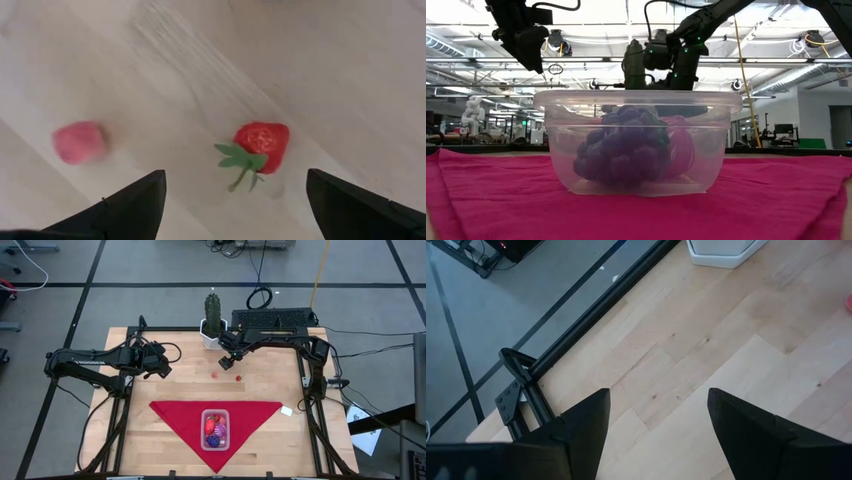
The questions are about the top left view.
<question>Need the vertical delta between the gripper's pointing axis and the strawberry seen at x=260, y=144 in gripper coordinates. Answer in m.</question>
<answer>0.005 metres up</answer>
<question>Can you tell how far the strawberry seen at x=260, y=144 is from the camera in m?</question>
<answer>around 0.134 metres</answer>
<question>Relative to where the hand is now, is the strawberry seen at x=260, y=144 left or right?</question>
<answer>right</answer>
